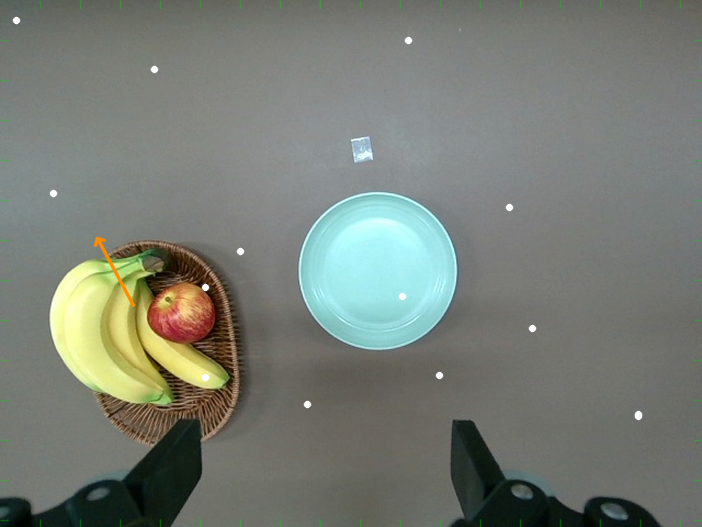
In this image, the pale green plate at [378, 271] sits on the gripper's right.
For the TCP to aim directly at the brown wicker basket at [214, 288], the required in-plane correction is 169 millimetres to the left and 4 millimetres up.
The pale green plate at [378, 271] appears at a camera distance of 549 millimetres.
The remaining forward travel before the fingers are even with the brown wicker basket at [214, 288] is 379 millimetres.
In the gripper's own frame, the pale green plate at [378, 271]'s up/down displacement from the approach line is 24 millimetres up.
